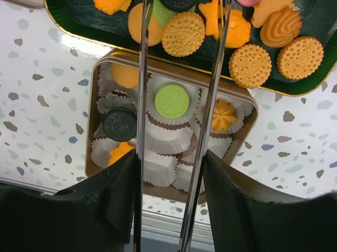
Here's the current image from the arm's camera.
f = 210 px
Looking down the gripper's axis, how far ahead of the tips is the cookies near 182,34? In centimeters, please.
about 12.9 cm
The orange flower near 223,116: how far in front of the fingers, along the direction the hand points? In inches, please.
about 4.0 in
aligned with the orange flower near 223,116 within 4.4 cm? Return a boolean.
false
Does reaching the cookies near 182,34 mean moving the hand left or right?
right
